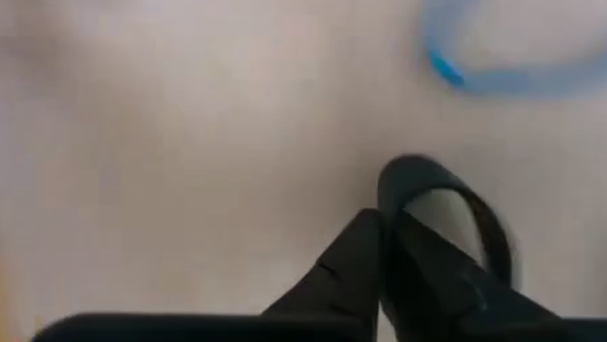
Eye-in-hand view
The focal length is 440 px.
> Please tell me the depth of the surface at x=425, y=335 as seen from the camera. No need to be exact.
Looks like 3in.
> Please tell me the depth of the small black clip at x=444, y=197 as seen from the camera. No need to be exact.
Looks like 4in.
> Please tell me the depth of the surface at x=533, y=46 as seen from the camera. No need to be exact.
Looks like 4in.
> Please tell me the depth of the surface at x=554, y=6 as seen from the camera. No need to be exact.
Looks like 4in.
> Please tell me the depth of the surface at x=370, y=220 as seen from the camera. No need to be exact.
Looks like 4in.
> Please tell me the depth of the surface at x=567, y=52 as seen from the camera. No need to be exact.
Looks like 4in.
